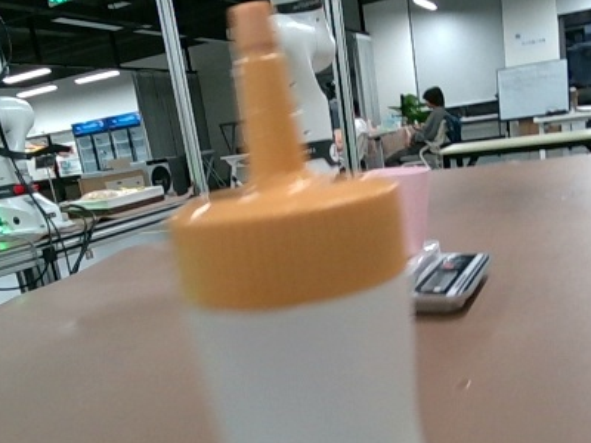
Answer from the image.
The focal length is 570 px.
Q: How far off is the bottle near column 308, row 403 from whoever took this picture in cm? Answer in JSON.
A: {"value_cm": 10.9}
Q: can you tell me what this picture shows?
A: a blurry white squeeze bottle with an orange cap stands close to the camera on a brown table, with a pink cup and a small open case behind it and white robot arms in the room beyond.
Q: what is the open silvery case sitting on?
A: it's sitting on the brownish tabletop.
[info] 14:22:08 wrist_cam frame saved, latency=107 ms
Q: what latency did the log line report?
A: 107 ms
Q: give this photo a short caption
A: close-up in a robotics lab
